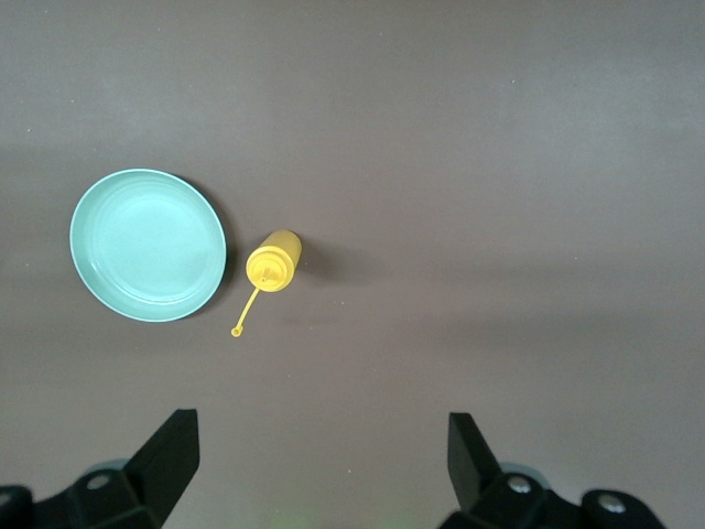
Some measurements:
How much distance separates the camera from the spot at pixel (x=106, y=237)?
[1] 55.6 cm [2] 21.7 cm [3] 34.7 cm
1
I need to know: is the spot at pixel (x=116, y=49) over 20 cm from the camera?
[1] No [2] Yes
2
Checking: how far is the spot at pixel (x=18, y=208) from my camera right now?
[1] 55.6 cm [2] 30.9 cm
1
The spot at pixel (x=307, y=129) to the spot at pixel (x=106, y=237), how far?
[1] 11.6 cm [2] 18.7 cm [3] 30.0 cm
3
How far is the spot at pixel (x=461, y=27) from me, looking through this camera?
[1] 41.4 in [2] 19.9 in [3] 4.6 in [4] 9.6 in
2
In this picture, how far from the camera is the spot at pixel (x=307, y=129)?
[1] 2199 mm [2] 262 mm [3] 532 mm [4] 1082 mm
3
